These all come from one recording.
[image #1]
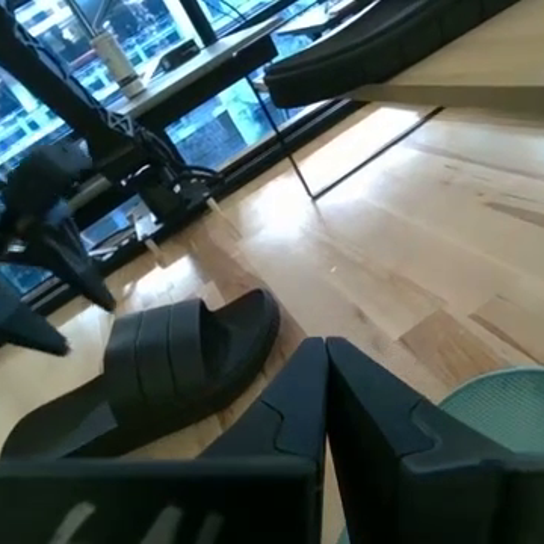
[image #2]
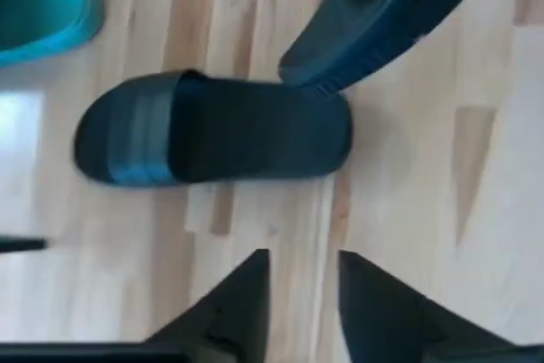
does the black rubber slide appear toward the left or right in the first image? left
